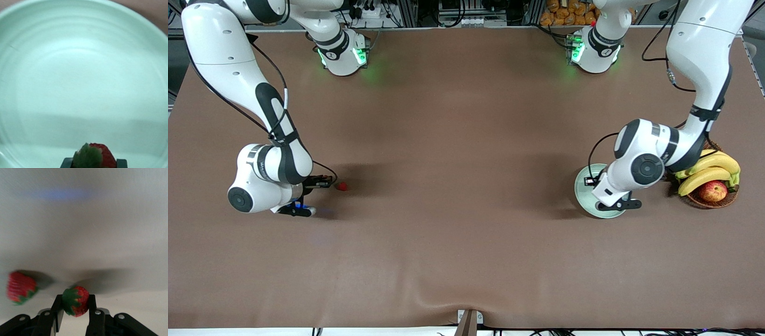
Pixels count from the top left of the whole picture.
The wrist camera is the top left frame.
Which object, the point at [107, 103] or the small red strawberry at [95, 166], has more distance to the camera?
a) the point at [107, 103]
b) the small red strawberry at [95, 166]
Answer:
a
Estimate the distance between the camera and the round pale mint-green plate at [9, 99].
a) 20.7cm
b) 29.9cm
c) 43.1cm
d) 62.2cm
Answer:
a
Estimate the distance between the camera and the point at [41, 94].
a) 20.1cm
b) 83.7cm
c) 41.0cm
d) 170.6cm
Answer:
a
Am I right that the point at [33, 50] is closer to the camera than the point at [68, 5], or not?
a) No
b) Yes
Answer:
a
